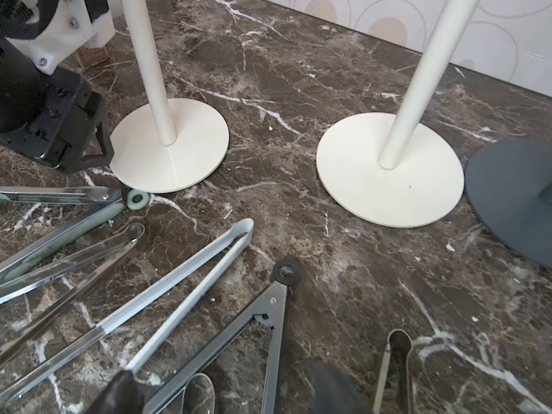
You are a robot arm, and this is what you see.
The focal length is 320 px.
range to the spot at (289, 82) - 0.414 meters
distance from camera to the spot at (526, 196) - 0.330 meters
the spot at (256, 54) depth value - 0.444 meters
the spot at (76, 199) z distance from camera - 0.290 meters
